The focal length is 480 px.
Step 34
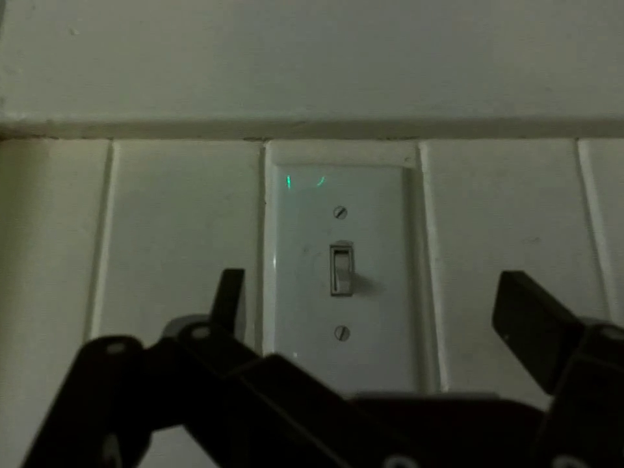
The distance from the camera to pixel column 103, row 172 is 24.7cm.
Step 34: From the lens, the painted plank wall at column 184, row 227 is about 24.1cm away.
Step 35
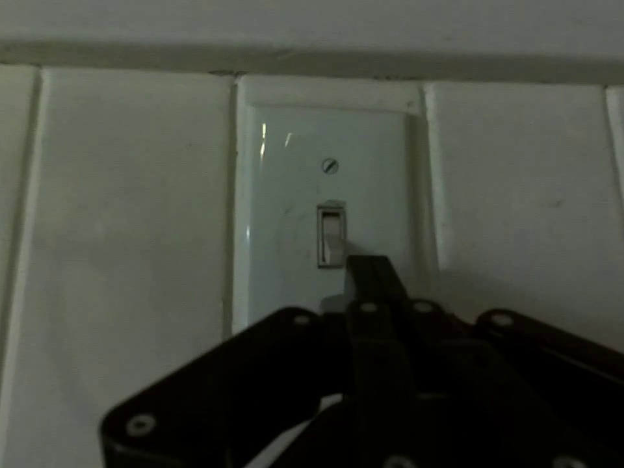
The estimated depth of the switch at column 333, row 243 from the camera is 19.1cm.
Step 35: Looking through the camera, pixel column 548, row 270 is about 20.4cm away.
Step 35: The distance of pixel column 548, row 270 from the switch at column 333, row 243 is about 9.0cm.
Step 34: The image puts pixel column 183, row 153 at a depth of 25.2cm.
